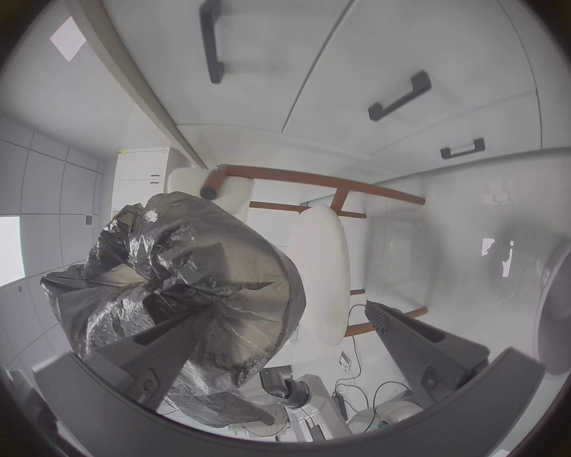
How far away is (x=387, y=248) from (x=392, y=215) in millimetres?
152

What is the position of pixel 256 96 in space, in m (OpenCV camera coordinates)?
(-0.044, -0.193, 0.191)

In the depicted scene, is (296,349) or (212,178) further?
(296,349)

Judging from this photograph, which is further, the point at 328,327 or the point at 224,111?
the point at 328,327

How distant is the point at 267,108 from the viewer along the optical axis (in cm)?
22.2

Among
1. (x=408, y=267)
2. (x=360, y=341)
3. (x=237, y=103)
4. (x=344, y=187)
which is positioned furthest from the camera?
(x=360, y=341)

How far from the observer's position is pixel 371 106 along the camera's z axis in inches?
7.21

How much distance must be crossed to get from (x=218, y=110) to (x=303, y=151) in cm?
23.0

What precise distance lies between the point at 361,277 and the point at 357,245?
0.597 feet

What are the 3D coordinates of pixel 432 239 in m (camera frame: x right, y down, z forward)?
(0.523, 0.041, 0.441)

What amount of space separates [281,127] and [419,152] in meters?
0.321

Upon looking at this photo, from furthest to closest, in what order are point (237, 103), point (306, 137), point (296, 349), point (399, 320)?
point (296, 349)
point (306, 137)
point (237, 103)
point (399, 320)

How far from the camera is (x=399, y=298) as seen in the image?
1.823 feet

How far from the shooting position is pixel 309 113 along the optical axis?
0.228 metres

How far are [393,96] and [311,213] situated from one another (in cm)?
35.7

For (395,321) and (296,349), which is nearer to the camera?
(395,321)

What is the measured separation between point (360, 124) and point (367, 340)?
95.2 cm

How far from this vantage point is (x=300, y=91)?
178mm

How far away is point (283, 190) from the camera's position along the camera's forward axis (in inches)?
35.23

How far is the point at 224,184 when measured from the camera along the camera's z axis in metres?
0.281

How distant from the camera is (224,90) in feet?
0.573

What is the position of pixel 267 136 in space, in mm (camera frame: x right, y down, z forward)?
(-39, -199, 318)

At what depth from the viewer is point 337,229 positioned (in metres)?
0.362
